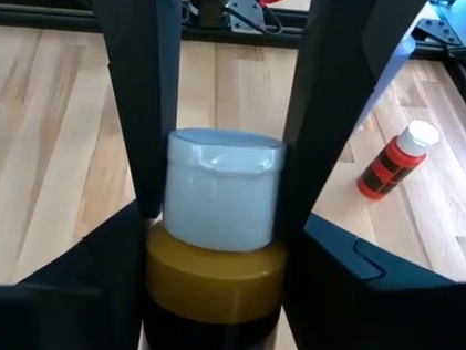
Side to side, the width of the white cap at pixel (418, 137) is about 3.4 cm.
